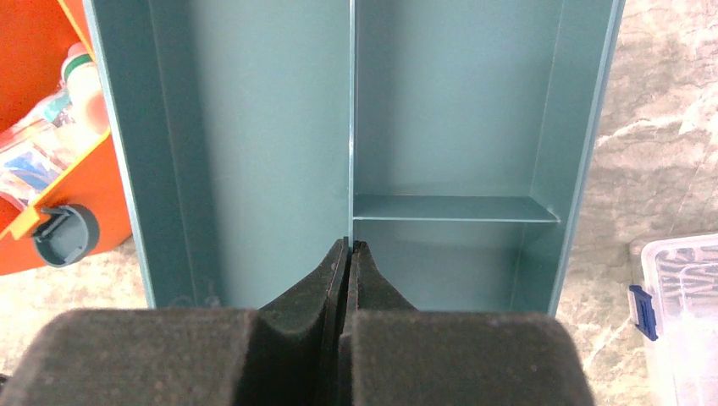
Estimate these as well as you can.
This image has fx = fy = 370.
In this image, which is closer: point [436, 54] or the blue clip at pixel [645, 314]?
point [436, 54]
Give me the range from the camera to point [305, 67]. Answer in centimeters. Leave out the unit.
13.9
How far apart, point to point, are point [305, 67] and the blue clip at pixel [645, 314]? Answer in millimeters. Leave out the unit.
236
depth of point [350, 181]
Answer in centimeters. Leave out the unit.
12.5
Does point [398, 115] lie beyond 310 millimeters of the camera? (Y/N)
N
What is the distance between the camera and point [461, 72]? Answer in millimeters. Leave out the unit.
138
